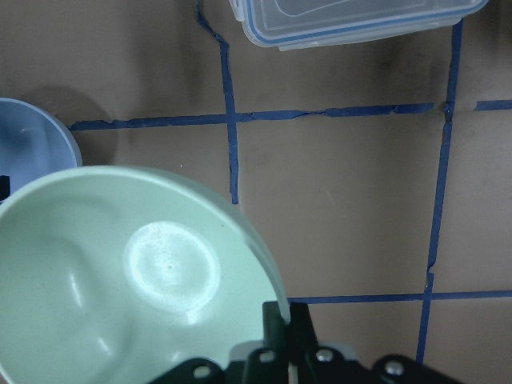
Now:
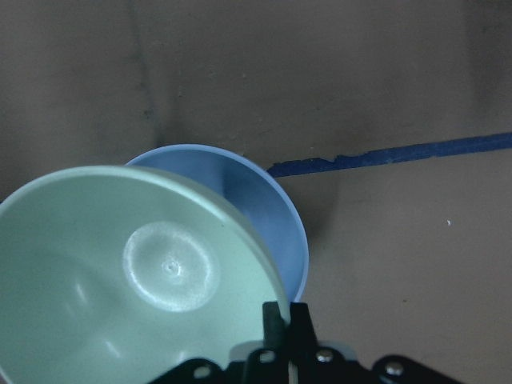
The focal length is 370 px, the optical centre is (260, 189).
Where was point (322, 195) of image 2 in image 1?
[106, 143]
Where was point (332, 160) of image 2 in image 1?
[110, 122]
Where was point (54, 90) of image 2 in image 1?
out of view
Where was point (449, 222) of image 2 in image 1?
[181, 165]
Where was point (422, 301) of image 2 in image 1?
hidden
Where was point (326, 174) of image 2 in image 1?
[107, 130]
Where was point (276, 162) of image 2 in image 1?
[77, 120]
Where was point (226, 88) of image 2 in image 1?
[43, 71]
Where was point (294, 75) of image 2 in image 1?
[85, 68]
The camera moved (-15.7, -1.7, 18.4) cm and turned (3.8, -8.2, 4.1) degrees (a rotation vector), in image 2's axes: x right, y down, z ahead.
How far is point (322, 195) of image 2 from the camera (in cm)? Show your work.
Same point in image 1: (106, 143)
Lens distortion: small
With the camera's turn undone = (106, 143) rotated by (-3.8, 8.2, -4.1) degrees = (164, 178)
Parallax in x = 164 - 322 = -158 px
Pixels from centre = 164 - 260 = -96 px
Depth = (focal length * move right - pixels from centre * move ahead) / parallax = (370 * (-15.7) - (-96) * 18.4) / (-158) = (-5809 - (-1766.4)) / (-158) = -4042.6 / (-158) = 25.6 cm
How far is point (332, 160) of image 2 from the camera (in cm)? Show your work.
Same point in image 1: (110, 122)
Lens distortion: small
With the camera's turn undone = (110, 122) rotated by (-3.8, 8.2, -4.1) degrees = (166, 158)
Parallax in x = 166 - 332 = -166 px
Pixels from centre = 166 - 260 = -94 px
Depth = (focal length * move right - pixels from centre * move ahead) / parallax = (370 * (-15.7) - (-94) * 18.4) / (-166) = (-5809 - (-1729.6)) / (-166) = -4079.4 / (-166) = 24.6 cm
